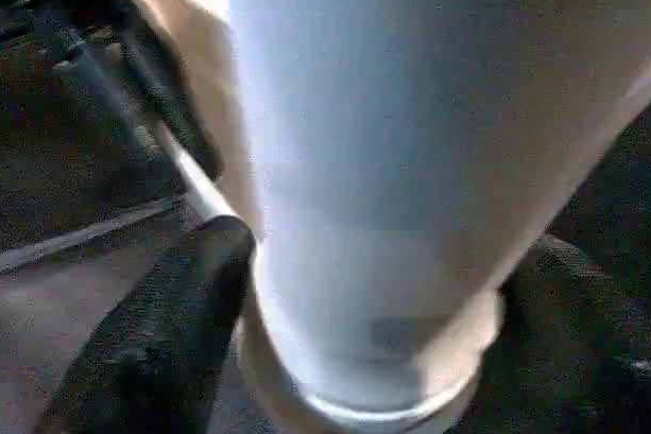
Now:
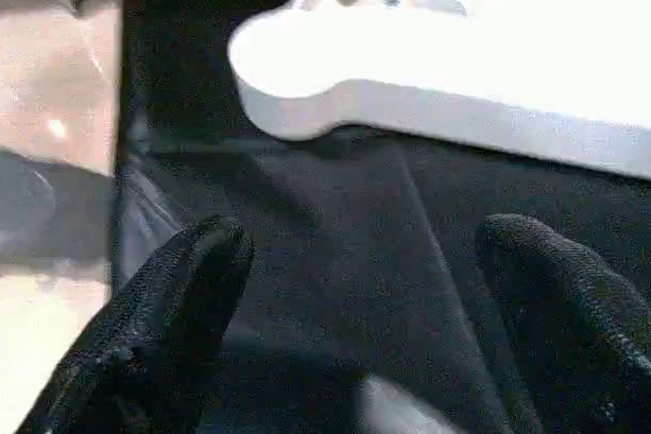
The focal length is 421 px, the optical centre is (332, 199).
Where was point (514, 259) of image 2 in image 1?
on the gripper
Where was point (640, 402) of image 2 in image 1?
on the gripper
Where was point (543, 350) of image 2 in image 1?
on the gripper
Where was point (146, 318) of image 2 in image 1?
on the gripper
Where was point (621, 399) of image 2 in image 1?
on the gripper
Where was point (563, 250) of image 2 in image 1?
on the gripper
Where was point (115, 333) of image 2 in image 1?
on the gripper
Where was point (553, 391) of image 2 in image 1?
on the gripper
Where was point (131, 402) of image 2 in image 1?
on the gripper
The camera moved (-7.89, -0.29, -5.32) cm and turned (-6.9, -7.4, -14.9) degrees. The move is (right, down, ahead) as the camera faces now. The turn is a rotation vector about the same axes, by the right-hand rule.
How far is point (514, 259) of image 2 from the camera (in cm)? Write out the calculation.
Same point in image 1: it moves with the camera, so can't triangulate
Depth by eye ≈ 8.7 cm
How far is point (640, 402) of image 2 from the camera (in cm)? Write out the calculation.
Same point in image 1: it moves with the camera, so can't triangulate
Depth by eye ≈ 5.5 cm
